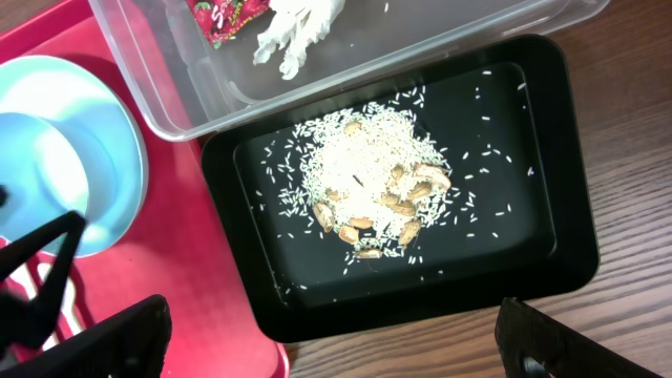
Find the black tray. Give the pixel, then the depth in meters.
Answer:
(546, 231), 0.276 meters

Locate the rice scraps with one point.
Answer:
[366, 184]

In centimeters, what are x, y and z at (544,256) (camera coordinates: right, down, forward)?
(17.5, 5.7, 28.0)

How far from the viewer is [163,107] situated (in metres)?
0.21

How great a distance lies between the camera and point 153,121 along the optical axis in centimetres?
19.9

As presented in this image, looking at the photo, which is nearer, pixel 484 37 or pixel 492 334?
pixel 484 37

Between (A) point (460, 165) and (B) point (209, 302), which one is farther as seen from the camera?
(B) point (209, 302)

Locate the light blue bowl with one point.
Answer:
(38, 167)

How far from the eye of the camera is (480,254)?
0.29 meters

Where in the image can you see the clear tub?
(158,100)

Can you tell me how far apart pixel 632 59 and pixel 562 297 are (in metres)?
0.19

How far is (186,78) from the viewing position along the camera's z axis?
11.26 inches

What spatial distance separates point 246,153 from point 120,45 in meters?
0.13

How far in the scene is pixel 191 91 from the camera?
0.932 feet

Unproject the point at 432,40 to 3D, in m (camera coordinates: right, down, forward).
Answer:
(0.051, -0.076, 0.175)

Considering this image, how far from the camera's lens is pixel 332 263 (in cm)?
30.8

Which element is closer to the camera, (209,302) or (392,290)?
(392,290)

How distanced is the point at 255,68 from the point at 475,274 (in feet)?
0.83

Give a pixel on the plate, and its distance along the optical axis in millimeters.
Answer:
(110, 137), 302 millimeters

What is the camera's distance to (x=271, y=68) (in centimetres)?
27.8

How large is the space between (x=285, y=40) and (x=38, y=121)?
0.785 ft

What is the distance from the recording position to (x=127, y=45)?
19.7cm
